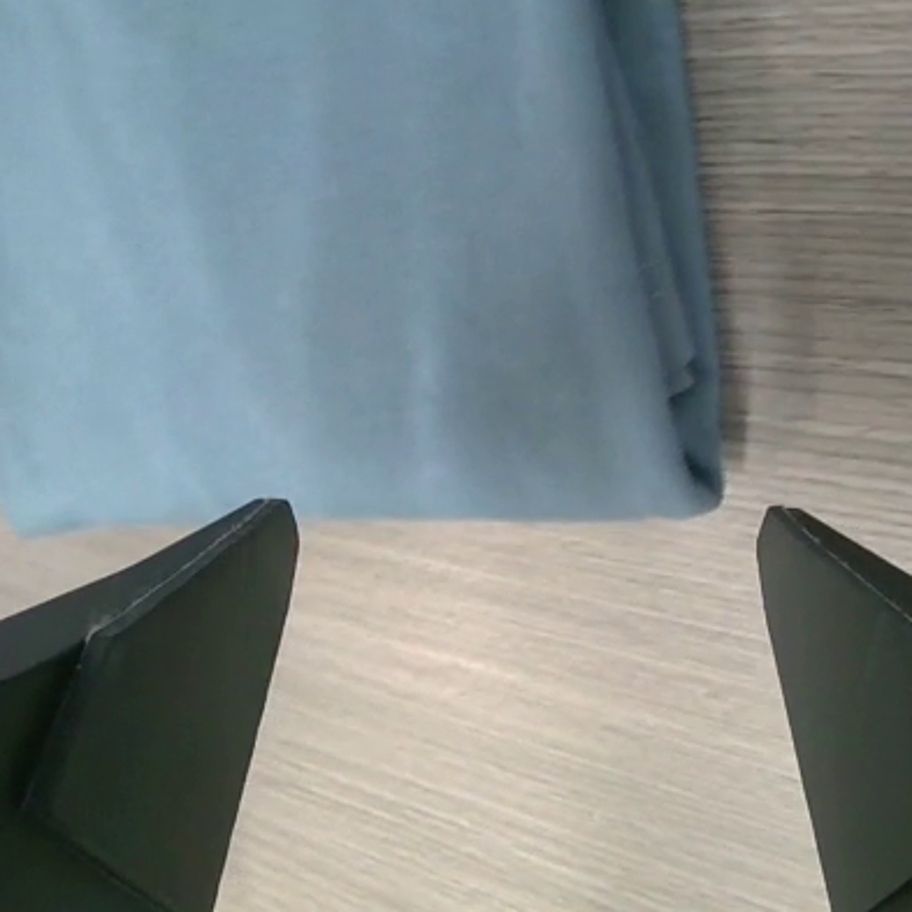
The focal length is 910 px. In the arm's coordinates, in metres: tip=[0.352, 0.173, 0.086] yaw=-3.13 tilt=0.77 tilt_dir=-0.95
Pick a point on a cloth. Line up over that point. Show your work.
Cloth: at (305, 175)
Going straight down, the gripper lands at: (661, 434)
Gap right in the picture ≈ -0.099 m
Gap up in the picture ≈ 0.055 m
Picture right, in the arm's axes = (cos(yaw), sin(yaw)) = (cos(-3.13), sin(-3.13)) = (-1.000, -0.012)
Picture up, in the arm's axes = (-sin(yaw), cos(yaw)) = (0.012, -1.000)
Move = gap right × picture right + gap up × picture up = -0.099 × (-1.000, -0.012) + 0.055 × (0.012, -1.000) = (0.100, -0.054) m
Goal = tip + move = (0.352, 0.173) + (0.100, -0.054) = (0.452, 0.119) m
Distance to move = √(0.100² + (-0.054)²) = 0.114 m
Already lined up (within 0.02 m)? 0.114 ≥ 0.02, so no
